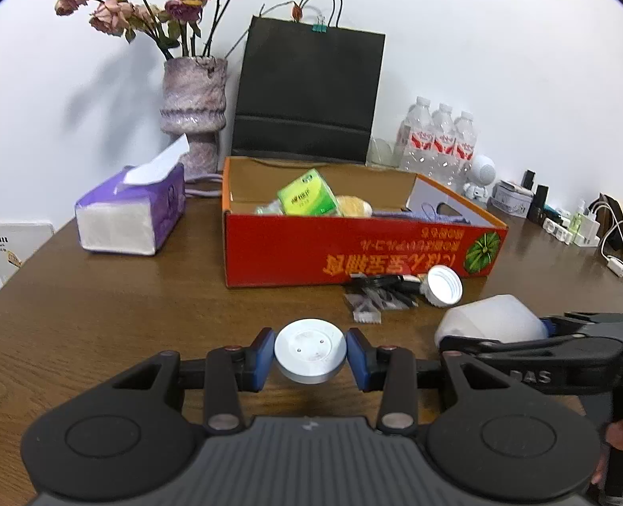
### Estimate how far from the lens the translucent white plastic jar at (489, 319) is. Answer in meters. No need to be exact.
0.19 meters

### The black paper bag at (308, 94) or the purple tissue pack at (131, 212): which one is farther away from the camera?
The black paper bag

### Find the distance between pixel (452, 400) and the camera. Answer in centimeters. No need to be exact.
7 centimeters

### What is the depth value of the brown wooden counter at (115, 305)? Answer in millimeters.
212 millimeters

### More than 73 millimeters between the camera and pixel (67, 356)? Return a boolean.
True

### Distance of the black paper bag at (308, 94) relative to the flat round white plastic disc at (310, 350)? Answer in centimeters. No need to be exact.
48 centimeters

